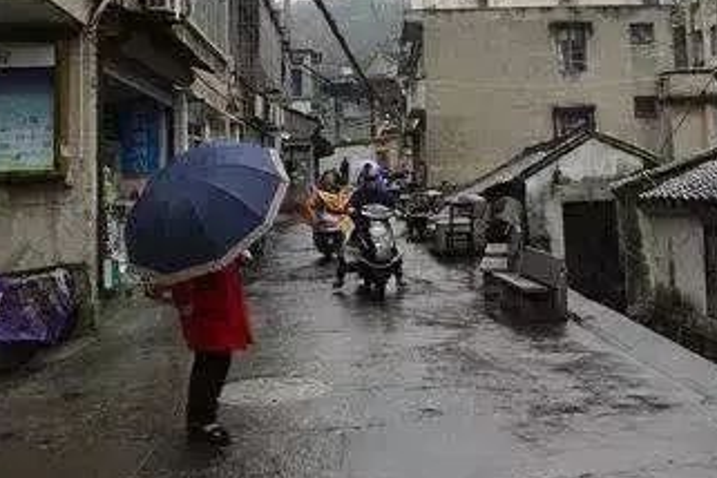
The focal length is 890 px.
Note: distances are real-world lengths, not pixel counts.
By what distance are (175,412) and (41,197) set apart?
194 inches

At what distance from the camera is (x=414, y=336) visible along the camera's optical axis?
34.0 feet

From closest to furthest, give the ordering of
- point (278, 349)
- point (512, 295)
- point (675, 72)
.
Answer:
point (278, 349) → point (512, 295) → point (675, 72)

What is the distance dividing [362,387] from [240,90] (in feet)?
56.0

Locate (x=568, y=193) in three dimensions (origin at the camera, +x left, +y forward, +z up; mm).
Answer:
(-5334, 22145, 1186)

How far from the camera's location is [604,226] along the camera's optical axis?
22628mm

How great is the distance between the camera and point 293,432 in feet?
22.0

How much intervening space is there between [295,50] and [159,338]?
45255 mm

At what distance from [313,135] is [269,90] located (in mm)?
13952

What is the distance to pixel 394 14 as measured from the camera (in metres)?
77.1

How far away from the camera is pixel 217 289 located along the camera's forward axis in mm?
6045

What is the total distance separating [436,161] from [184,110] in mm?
21582

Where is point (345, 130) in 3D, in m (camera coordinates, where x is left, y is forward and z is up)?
(0.96, 73.08, 9.09)

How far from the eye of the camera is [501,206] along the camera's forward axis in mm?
21921

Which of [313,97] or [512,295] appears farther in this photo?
[313,97]

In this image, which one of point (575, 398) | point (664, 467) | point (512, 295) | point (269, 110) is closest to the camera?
point (664, 467)

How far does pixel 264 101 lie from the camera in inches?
1105

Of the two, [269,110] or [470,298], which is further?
[269,110]

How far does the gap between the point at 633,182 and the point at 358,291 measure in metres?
6.55

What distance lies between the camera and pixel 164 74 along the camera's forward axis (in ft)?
50.6

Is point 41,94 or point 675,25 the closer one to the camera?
point 41,94

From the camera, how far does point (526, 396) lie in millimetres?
7549

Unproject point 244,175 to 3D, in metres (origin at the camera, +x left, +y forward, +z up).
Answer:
(0.72, 5.83, 0.43)
